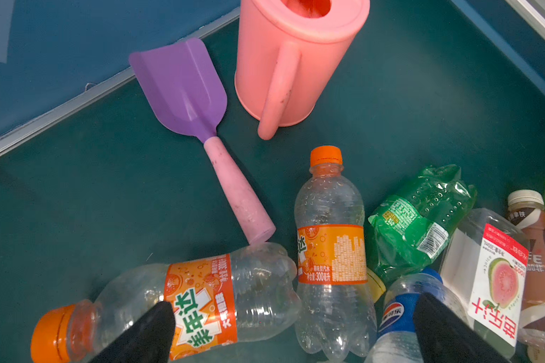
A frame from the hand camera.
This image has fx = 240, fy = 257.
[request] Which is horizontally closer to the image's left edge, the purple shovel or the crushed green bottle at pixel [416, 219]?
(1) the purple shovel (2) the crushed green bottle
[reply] 1
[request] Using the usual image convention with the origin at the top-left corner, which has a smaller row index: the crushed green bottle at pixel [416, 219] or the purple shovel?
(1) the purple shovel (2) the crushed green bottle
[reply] 1
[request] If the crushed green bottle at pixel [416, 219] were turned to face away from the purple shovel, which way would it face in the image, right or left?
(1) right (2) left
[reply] 1
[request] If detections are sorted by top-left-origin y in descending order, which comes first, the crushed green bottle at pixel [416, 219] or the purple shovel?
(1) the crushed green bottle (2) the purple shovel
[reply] 1
